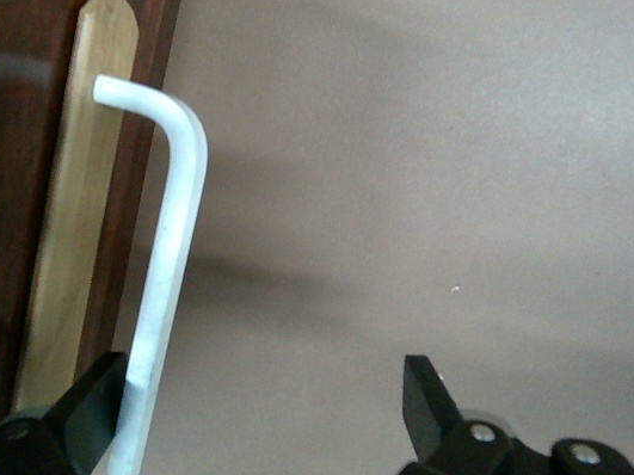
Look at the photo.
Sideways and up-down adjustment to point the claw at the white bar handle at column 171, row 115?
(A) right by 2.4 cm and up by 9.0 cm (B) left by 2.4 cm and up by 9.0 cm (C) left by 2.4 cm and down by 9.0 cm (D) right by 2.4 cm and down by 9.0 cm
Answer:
B
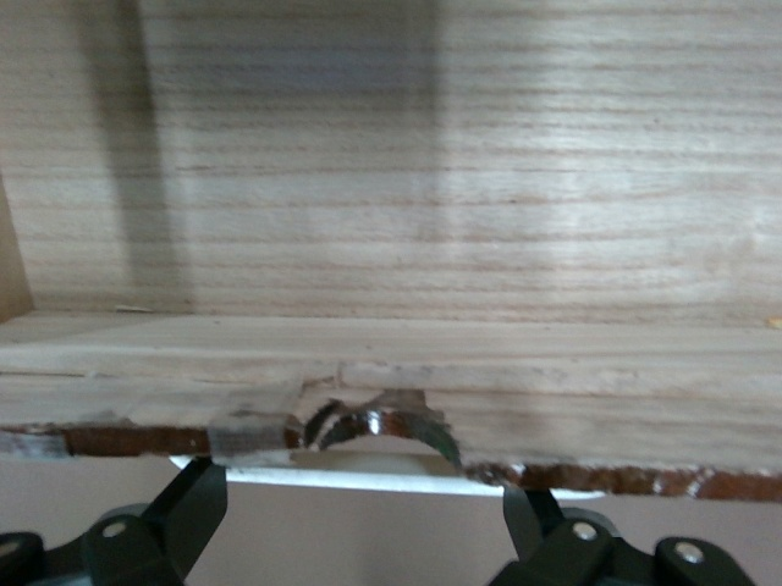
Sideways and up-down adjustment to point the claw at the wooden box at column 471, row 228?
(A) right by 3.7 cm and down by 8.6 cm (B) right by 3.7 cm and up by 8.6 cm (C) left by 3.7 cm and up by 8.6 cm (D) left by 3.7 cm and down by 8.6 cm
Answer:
B
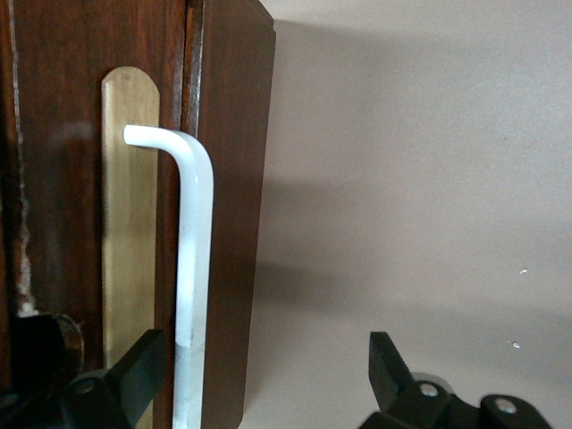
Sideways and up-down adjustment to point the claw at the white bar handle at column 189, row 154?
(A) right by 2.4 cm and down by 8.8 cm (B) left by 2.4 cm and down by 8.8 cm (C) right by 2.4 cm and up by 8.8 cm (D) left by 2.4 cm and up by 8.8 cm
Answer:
D
